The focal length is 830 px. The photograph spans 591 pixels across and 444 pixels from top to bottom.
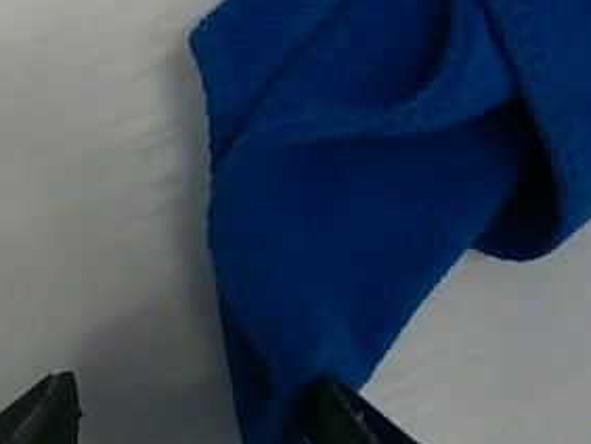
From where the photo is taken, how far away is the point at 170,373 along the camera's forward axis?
156 millimetres

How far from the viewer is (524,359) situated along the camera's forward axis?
17.7 cm

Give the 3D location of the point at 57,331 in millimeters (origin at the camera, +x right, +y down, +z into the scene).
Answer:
(-45, 20, 149)

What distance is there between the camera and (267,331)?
143 millimetres

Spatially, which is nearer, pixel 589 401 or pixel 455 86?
pixel 455 86

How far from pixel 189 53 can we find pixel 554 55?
6.3 cm

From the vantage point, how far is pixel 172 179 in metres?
0.155

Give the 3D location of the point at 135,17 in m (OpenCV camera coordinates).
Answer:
(-0.029, -0.037, 0.152)

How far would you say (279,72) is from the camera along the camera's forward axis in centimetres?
14.6

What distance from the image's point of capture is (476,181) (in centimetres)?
15.3

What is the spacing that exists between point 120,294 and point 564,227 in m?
0.081

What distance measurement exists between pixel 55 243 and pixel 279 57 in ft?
0.172

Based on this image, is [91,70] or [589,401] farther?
[589,401]

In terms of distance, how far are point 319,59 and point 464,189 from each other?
35mm

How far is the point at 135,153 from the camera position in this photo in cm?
15.2

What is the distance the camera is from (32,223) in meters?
0.147

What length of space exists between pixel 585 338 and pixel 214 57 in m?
0.098

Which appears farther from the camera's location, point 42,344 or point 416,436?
point 416,436

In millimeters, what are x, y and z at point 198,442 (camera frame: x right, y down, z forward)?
(-19, 43, 158)

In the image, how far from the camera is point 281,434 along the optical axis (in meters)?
0.148
